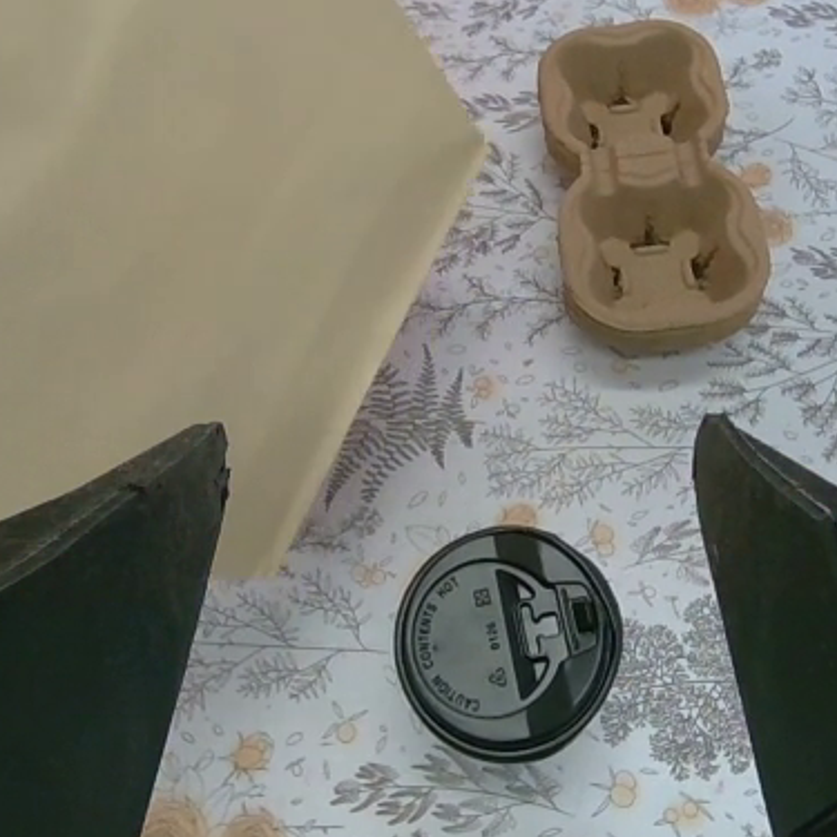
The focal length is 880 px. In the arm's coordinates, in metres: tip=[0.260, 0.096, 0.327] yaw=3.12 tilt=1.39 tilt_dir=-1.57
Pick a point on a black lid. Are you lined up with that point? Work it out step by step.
Black lid: pixel (507, 621)
Going straight down, the gripper lands at: (539, 654)
Gap right in the picture ≈ -0.012 m
Gap up in the picture ≈ 0.013 m
Picture right, in the arm's axes = (cos(yaw), sin(yaw)) = (cos(3.12), sin(3.12)) = (-1.000, 0.022)
Picture up, in the arm's axes = (-sin(yaw), cos(yaw)) = (-0.022, -1.000)
Move = gap right × picture right + gap up × picture up = -0.012 × (-1.000, 0.022) + 0.013 × (-0.022, -1.000) = (0.012, -0.013) m
New position = tip + move = (0.260, 0.096) + (0.012, -0.013) = (0.272, 0.083) m
Distance to move = √(0.012² + (-0.013)²) = 0.018 m
Lined up (within 0.02 m)? 0.018 < 0.02, so yes
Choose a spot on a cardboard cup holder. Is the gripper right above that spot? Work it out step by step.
Cardboard cup holder: pixel (661, 226)
Going straight down, the gripper lands at: (539, 654)
Gap right in the picture ≈ 0.074 m
Gap up in the picture ≈ 0.242 m
Picture right, in the arm's axes = (cos(yaw), sin(yaw)) = (cos(3.12), sin(3.12)) = (-1.000, 0.022)
Picture up, in the arm's axes = (-sin(yaw), cos(yaw)) = (-0.022, -1.000)
Move = gap right × picture right + gap up × picture up = 0.074 × (-1.000, 0.022) + 0.242 × (-0.022, -1.000) = (-0.079, -0.240) m
New position = tip + move = (0.260, 0.096) + (-0.079, -0.240) = (0.181, -0.144) m
Distance to move = √((-0.079)² + (-0.240)²) = 0.253 m
Lined up (within 0.02 m)? 0.253 ≥ 0.02, so no
